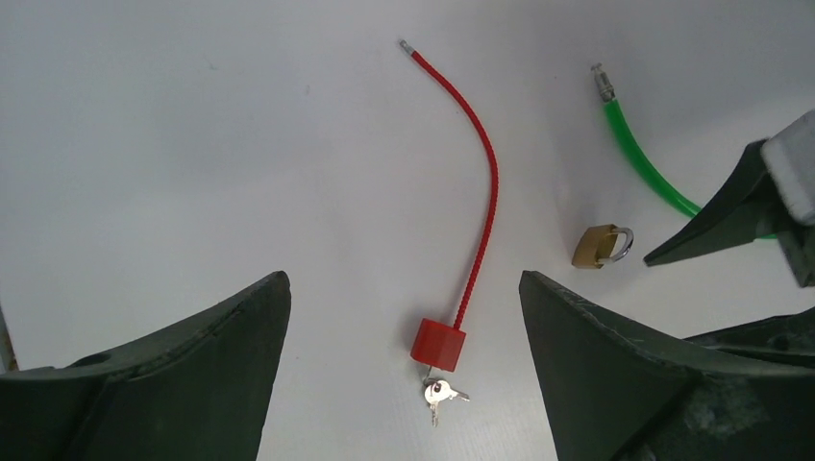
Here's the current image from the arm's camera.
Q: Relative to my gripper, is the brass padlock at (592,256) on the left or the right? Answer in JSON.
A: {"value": "right"}
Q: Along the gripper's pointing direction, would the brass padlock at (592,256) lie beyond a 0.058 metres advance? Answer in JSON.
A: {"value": true}
